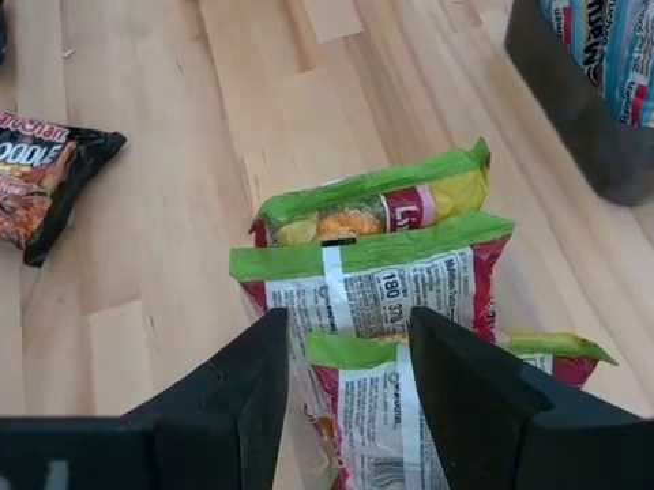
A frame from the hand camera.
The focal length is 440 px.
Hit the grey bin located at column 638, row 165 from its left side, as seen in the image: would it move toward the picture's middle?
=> no
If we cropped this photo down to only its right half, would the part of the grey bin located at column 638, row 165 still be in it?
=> yes
